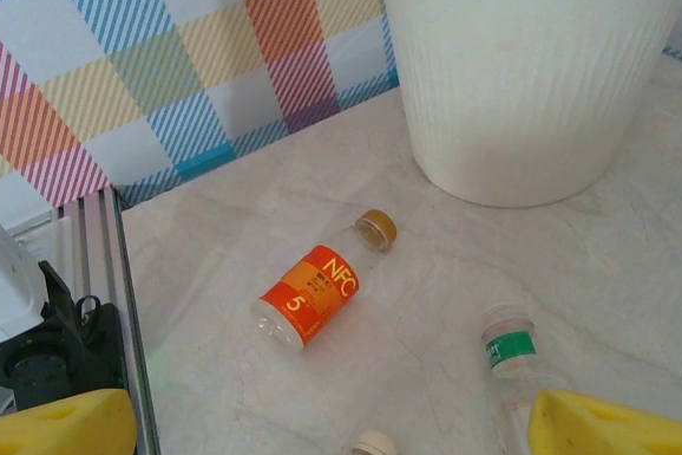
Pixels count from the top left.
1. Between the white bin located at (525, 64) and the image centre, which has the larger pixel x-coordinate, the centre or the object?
The object.
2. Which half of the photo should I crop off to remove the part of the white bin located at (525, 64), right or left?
Right.
